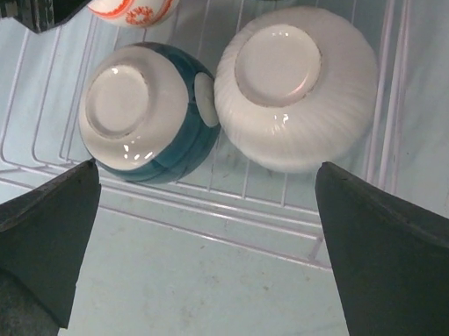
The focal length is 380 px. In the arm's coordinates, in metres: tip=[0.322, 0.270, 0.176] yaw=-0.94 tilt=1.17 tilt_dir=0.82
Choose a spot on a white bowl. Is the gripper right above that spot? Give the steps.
White bowl: at (296, 77)
Going straight down, the gripper lands at: (291, 192)
Error right in the picture: about 0.024 m
Error up in the picture: about 0.060 m
Picture right, in the arm's axes = (cos(yaw), sin(yaw)) = (cos(-0.94), sin(-0.94)) = (0.590, -0.808)
Picture up, in the arm's axes = (-sin(yaw), cos(yaw)) = (0.808, 0.590)
Move = error right * picture right + error up * picture up = 0.024 * (0.590, -0.808) + 0.060 * (0.808, 0.590) = (0.063, 0.016) m
New position = tip + move = (0.322, 0.270) + (0.063, 0.016) = (0.385, 0.286) m
Length of the move = sqrt(0.063^2 + 0.016^2) = 0.065 m
Lined up (within 0.02 m)? 0.065 >= 0.02, so no
